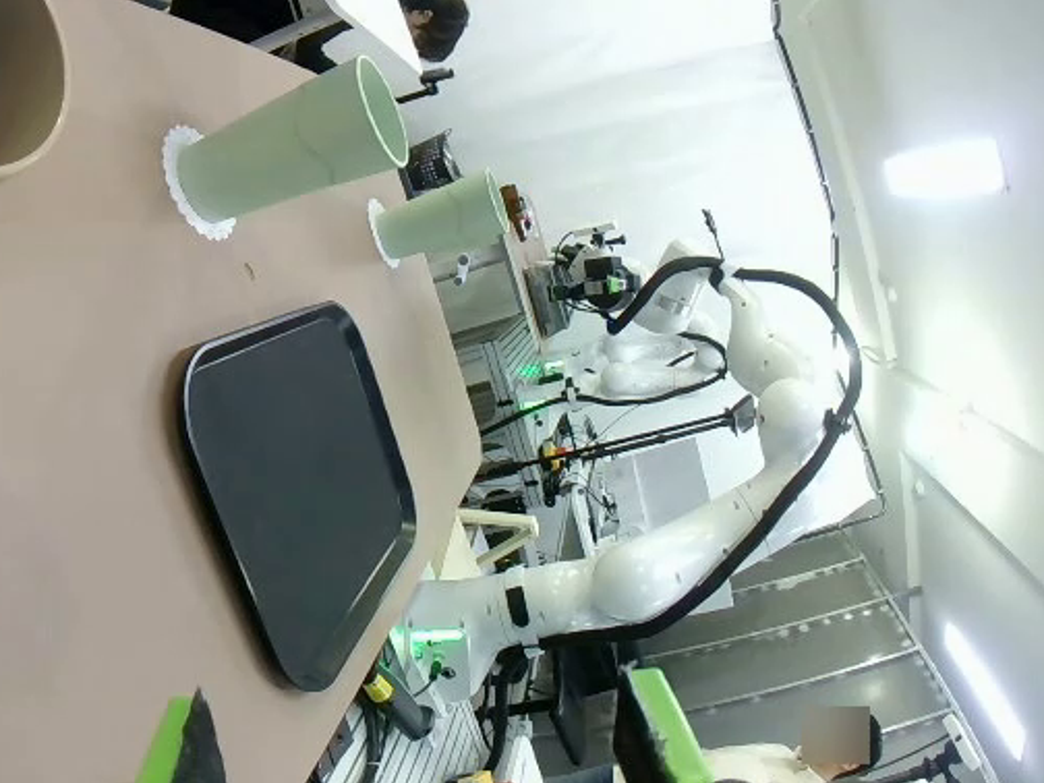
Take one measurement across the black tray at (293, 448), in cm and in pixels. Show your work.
Real size ≈ 26.6 cm
Edge pixels: (252, 327), (356, 641)
Apparent size = sqrt((356 - 252)^2 + (641 - 327)^2) = 331 px
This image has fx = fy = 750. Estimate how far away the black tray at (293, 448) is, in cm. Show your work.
Depth = focal length * real size / apparent size = 750 * 26.6 / 331 = 60.3 cm
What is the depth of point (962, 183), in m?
2.33
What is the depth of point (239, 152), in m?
0.50
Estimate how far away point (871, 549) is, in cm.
421.7
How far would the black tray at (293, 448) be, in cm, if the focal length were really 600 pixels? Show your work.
Depth = focal length * real size / apparent size = 600 * 26.6 / 331 = 48.2 cm
